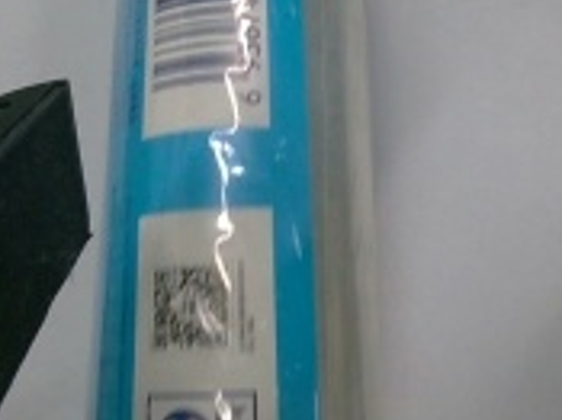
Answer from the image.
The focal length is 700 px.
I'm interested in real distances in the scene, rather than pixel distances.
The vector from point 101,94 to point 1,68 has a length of 1.2 inches.
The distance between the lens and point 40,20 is 8.0 inches.
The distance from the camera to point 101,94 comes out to 7.8 inches.
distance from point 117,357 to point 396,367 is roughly 3.0 inches
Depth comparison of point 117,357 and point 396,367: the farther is point 396,367.
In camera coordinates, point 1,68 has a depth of 7.8 inches.
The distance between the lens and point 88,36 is 8.0 inches.
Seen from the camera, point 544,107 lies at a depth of 7.7 inches.
